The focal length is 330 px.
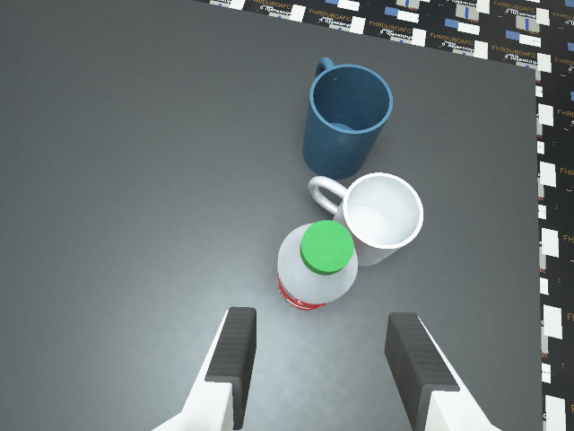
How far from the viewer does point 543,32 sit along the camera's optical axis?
164.2 centimetres

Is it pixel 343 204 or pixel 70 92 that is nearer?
pixel 343 204

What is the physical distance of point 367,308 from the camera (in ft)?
1.077

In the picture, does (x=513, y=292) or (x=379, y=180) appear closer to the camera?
(x=379, y=180)

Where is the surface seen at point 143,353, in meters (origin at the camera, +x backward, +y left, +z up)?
(-0.309, 0.134, -0.128)

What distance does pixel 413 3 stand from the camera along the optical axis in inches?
66.13

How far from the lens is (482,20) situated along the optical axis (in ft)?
5.435

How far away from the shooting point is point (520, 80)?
426mm

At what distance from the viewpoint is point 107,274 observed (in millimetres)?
331

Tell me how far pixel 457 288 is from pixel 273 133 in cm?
25.9

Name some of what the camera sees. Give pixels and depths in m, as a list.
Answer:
- bottle (321,258): 0.187 m
- mug (373,213): 0.357 m

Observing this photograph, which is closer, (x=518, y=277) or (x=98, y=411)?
(x=98, y=411)

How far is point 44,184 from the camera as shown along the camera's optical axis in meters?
0.360

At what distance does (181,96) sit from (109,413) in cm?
33.7

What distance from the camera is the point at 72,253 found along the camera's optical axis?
0.337 m

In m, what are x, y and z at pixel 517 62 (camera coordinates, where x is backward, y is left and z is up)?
(-1.576, -1.089, 0.724)

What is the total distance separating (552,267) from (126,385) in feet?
4.907

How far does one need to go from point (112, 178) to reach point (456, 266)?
1.245ft
